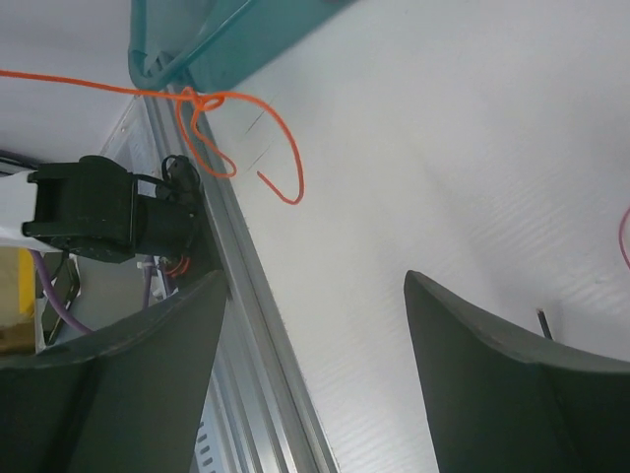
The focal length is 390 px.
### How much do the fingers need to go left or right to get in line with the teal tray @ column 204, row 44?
It's 95 mm left.

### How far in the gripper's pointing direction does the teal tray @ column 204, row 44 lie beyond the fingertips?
Roughly 258 mm.

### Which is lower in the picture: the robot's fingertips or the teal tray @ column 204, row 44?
The robot's fingertips are lower in the picture.

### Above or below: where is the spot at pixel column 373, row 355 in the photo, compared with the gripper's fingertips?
In the photo, the spot at pixel column 373, row 355 is below the gripper's fingertips.

